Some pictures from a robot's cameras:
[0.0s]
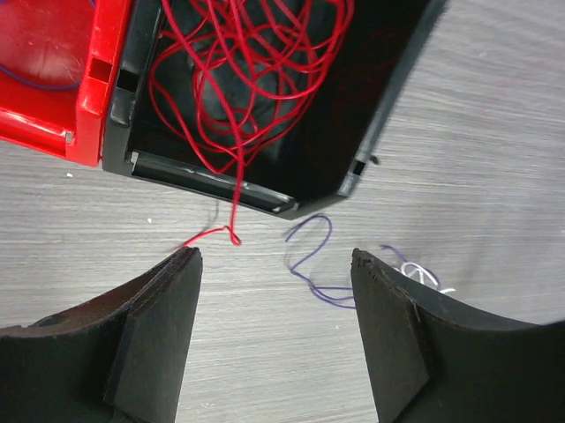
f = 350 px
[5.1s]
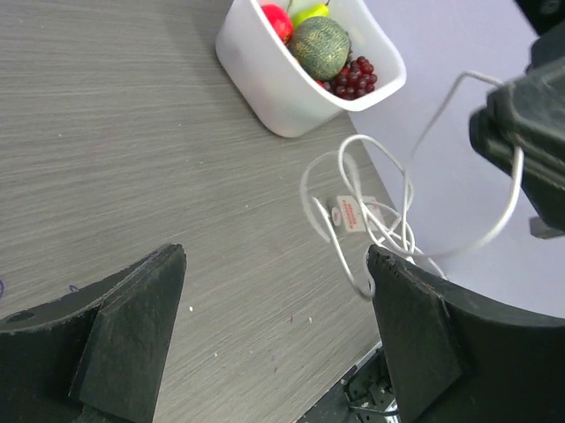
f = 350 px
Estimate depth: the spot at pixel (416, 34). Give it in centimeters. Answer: 69.4
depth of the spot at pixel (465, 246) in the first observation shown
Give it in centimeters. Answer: 34.8
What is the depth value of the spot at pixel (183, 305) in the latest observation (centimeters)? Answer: 41.0
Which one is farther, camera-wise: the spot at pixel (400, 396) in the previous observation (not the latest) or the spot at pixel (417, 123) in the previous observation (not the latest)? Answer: spot at pixel (417, 123) in the previous observation (not the latest)
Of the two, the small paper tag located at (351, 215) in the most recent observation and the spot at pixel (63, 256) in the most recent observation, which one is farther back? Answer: small paper tag located at (351, 215) in the most recent observation
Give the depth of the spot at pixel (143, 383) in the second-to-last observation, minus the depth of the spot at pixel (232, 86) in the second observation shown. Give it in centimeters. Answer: -50.8
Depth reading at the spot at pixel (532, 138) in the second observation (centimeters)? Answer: 9.2
